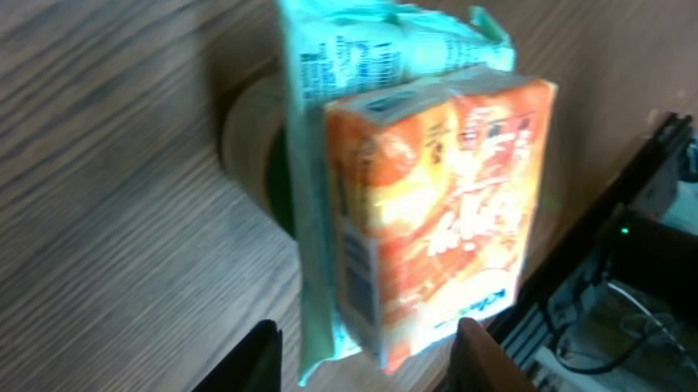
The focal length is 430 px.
How far is the snack packet located at (424, 216) from pixel (216, 225)?
My estimate is 14.3 centimeters.

Can you tell me which is farther away, pixel (330, 74) or pixel (147, 41)?
The farther one is pixel (147, 41).

Length of the straight line joining pixel (676, 77) and pixel (178, 213)?
Best guess: 47.1 centimeters.

Determine whether the snack packet located at (424, 216) is positioned at a distance of less than 20 centimeters from the camera. Reply YES or NO.
YES.

Pixel (125, 378) is further than pixel (123, 98) by how much?
Something like 4.1 centimeters.

How far are pixel (330, 74) and pixel (147, 41) from each other?
Straight line: 10.9 centimeters.

Need depth of pixel (216, 225) from the camera.
21.7 centimeters or so.

how far away is pixel (178, 213) from the camera in this shot
Close to 20.5 centimeters.

